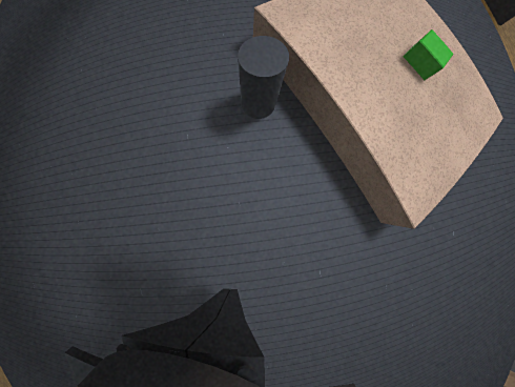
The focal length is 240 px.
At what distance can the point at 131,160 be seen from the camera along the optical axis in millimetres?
193

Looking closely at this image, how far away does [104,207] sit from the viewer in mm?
191

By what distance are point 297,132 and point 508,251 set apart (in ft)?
1.159

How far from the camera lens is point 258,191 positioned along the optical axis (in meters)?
0.196

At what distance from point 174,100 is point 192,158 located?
2.19 inches

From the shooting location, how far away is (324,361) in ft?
0.643

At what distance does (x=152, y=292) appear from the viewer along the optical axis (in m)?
0.192

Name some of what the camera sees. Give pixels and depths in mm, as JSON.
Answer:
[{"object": "box", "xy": [380, 92], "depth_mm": 148}, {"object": "cylinder", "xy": [261, 74], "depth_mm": 121}, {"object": "block", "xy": [428, 55], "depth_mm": 126}]

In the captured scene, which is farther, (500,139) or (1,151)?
(500,139)

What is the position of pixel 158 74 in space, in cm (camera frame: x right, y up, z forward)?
(-9.4, 10.9, 19.4)

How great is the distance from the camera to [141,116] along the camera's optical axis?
19.3 centimetres

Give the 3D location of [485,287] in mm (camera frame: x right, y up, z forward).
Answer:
(300, -132, 204)

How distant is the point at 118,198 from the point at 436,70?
0.283m

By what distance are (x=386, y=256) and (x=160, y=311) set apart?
212 mm

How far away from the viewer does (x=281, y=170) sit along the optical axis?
19.7cm

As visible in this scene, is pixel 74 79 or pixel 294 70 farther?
pixel 74 79

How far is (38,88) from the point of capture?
0.189 metres
